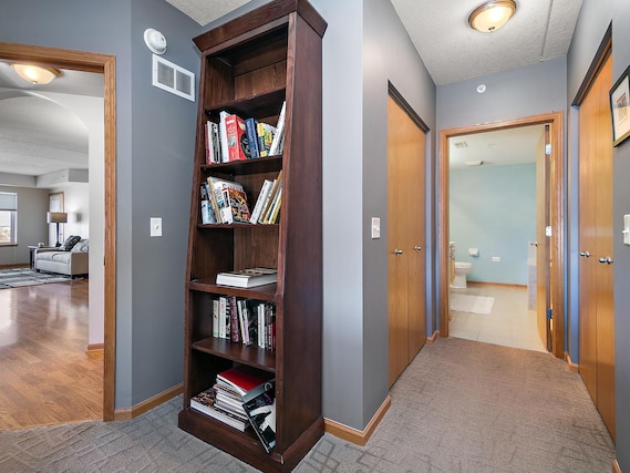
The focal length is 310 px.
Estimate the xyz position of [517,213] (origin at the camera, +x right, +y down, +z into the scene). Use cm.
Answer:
(378, -43, 579)

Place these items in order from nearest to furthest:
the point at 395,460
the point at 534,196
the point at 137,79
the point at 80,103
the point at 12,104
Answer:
the point at 395,460, the point at 137,79, the point at 80,103, the point at 12,104, the point at 534,196

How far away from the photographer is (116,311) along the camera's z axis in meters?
1.80

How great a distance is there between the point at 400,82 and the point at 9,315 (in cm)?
523

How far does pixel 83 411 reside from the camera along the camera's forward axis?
189 cm

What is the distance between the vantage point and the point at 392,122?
210 centimetres

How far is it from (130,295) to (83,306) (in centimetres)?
348

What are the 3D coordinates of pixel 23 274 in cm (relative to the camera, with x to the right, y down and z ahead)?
(-667, 86, 726)

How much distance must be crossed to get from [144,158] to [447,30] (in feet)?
7.32

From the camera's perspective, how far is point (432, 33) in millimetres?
2262

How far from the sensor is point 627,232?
1.20 metres

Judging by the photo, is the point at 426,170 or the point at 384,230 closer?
the point at 384,230

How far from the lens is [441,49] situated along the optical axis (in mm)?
2454

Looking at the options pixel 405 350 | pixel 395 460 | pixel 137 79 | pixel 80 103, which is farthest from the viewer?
pixel 80 103

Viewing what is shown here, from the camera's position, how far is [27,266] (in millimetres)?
8689

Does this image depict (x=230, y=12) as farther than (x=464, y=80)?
No

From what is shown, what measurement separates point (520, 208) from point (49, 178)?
1130 centimetres

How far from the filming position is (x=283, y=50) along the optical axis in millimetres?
1732

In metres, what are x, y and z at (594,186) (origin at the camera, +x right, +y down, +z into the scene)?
(1.71, -0.31, 1.90)

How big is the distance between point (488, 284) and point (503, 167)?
2.25 m

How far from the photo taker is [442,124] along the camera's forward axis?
3085 millimetres

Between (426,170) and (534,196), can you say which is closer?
(426,170)

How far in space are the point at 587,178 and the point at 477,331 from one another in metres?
1.85
